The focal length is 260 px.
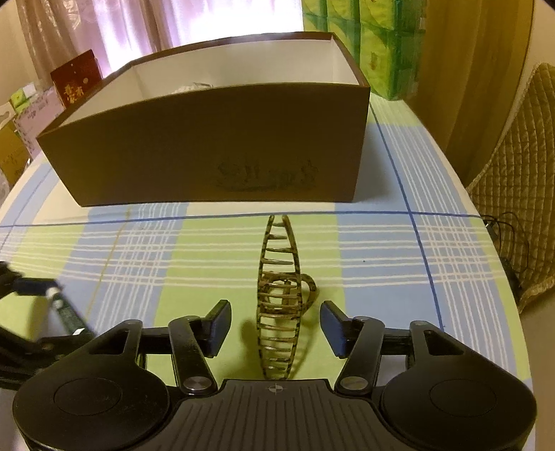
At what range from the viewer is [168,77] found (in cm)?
38.3

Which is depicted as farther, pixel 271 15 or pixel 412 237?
pixel 271 15

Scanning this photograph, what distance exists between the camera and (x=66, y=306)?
19.7 centimetres

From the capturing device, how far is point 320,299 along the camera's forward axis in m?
0.193

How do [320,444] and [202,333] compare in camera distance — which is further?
[202,333]

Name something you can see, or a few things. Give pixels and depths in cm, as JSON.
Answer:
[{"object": "box", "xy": [212, 152], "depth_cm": 22.0}, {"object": "tube", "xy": [67, 317], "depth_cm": 18.9}]

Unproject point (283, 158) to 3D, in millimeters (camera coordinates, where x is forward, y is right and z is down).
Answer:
(220, 5, -57)

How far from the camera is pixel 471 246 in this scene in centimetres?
21.0

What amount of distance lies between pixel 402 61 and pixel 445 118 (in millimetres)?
375

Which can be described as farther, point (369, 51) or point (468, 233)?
point (369, 51)

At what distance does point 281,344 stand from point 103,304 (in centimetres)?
16.5

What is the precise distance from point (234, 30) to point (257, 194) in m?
1.316

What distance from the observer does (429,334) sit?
0.076 metres

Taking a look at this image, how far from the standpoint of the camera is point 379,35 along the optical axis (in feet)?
1.090

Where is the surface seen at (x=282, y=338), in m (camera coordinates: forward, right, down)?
(0.171, 0.003, 0.076)

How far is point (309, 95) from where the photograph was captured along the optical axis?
0.173 meters

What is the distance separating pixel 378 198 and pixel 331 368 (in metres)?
0.171

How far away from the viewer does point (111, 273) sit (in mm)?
221
